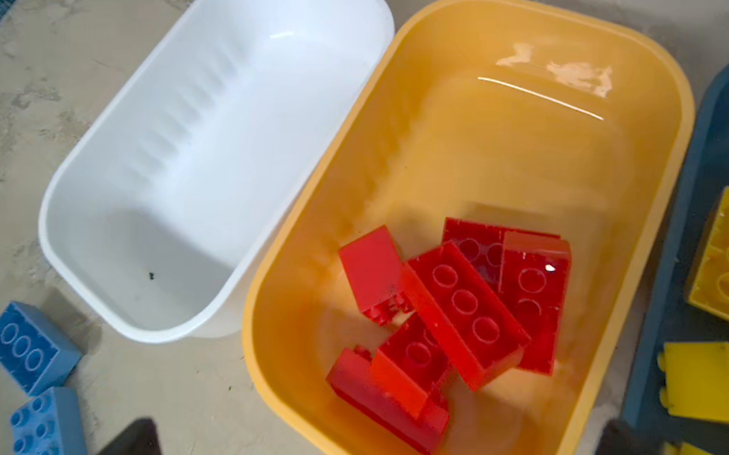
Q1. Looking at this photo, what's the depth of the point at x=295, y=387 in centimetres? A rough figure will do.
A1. Roughly 25 cm.

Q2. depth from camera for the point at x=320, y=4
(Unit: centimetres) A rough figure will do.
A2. Roughly 34 cm.

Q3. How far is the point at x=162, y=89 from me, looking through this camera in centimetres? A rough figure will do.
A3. Roughly 35 cm.

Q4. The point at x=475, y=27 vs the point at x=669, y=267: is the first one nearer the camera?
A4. No.

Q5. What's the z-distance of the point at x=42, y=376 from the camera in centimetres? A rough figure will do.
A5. Roughly 32 cm.

